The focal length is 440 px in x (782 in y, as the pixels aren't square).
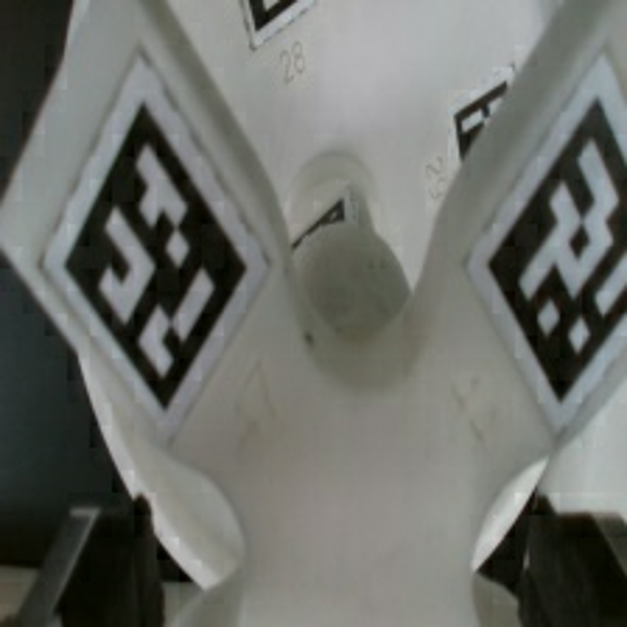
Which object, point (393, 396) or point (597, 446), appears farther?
point (597, 446)

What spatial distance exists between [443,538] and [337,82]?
116 mm

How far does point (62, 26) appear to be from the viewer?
0.547ft

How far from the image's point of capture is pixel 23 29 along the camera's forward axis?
16.7 cm

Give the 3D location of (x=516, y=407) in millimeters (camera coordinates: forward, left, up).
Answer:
(74, -33, -9)

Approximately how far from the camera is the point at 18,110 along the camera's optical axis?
0.173 metres

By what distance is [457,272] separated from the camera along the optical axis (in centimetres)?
7.0

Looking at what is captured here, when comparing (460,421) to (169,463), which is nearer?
(460,421)

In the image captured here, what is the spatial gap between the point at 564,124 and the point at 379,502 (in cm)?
4.5

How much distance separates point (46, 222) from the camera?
69 mm

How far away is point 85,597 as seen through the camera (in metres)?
0.068

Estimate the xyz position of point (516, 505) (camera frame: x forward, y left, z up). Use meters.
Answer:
(0.191, -0.085, -0.048)

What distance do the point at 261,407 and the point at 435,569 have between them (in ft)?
0.117

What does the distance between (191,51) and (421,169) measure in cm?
12.3

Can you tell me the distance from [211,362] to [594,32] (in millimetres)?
64

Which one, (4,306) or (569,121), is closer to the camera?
(569,121)

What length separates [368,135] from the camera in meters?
0.173

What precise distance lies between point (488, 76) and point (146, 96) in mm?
140

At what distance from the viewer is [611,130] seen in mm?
65

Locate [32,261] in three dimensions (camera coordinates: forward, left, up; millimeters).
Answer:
(70, 45, 4)

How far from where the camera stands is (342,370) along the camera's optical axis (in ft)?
0.249
